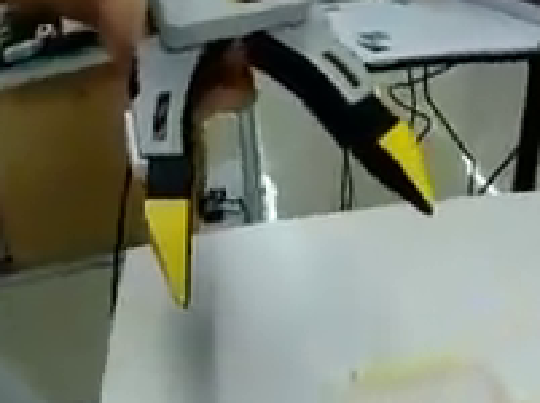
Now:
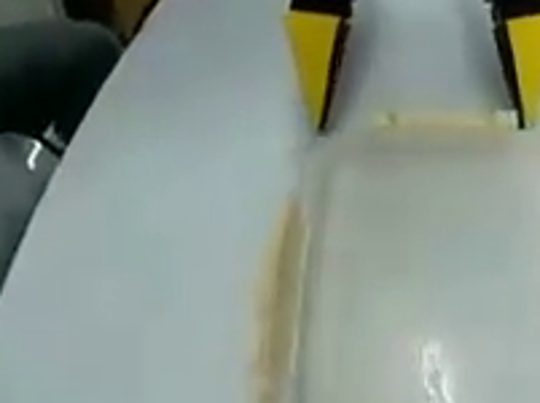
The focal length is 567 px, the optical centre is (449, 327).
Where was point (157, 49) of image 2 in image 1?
[146, 310]
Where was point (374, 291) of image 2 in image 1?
out of view
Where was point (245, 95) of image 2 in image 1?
[246, 354]
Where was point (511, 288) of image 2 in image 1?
out of view
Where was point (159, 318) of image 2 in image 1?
out of view
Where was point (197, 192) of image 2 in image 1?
out of view
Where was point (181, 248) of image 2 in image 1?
out of view
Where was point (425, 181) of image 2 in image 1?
out of view
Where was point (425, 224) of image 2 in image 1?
out of view
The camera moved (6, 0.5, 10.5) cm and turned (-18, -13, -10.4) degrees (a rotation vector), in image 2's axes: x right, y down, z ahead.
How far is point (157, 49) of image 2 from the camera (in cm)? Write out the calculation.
Match in image 1: (146, 310)
Lens distortion: too large to triangulate
Depth by eye ~ 28.4 cm
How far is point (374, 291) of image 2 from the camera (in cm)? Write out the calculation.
Match in image 1: out of view, so can't triangulate
Depth by eye ~ 19.1 cm
